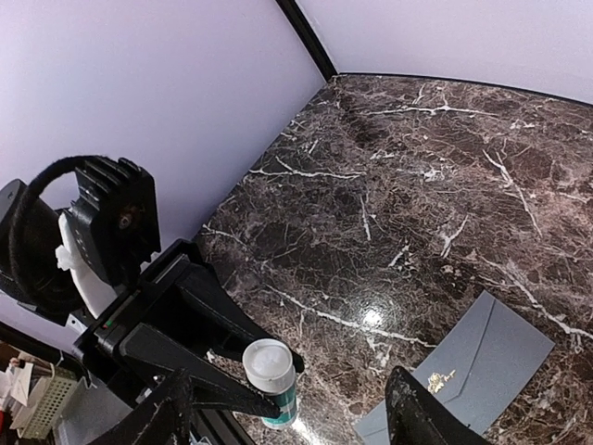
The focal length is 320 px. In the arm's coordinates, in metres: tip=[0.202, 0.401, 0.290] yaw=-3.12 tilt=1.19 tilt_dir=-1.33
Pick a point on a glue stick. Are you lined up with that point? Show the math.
Glue stick: pixel (269, 366)
Spot straight below the gripper: (413, 416)
Error right in the picture ≈ -0.023 m
Error up in the picture ≈ 0.014 m
Picture right, in the arm's axes = (cos(yaw), sin(yaw)) = (cos(-3.12), sin(-3.12)) = (-1.000, -0.022)
Picture up, in the arm's axes = (-sin(yaw), cos(yaw)) = (0.022, -1.000)
Move = error right × picture right + error up × picture up = -0.023 × (-1.000, -0.022) + 0.014 × (0.022, -1.000) = (0.023, -0.013) m
Target = tip + move = (0.202, 0.401) + (0.023, -0.013) = (0.225, 0.388) m
Distance to move = √(0.023² + (-0.013)²) = 0.026 m
Lined up (within 0.02 m)? 0.026 ≥ 0.02, so no
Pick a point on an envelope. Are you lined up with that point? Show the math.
Envelope: pixel (480, 366)
Spot straight below the gripper: (413, 416)
Error right in the picture ≈ 0.082 m
Error up in the picture ≈ 0.037 m
Picture right, in the arm's axes = (cos(yaw), sin(yaw)) = (cos(-3.12), sin(-3.12)) = (-1.000, -0.022)
Picture up, in the arm's axes = (-sin(yaw), cos(yaw)) = (0.022, -1.000)
Move = error right × picture right + error up × picture up = 0.082 × (-1.000, -0.022) + 0.037 × (0.022, -1.000) = (-0.081, -0.039) m
Target = tip + move = (0.202, 0.401) + (-0.081, -0.039) = (0.121, 0.362) m
Distance to move = √((-0.081)² + (-0.039)²) = 0.090 m
Lined up (within 0.02 m)? 0.090 ≥ 0.02, so no
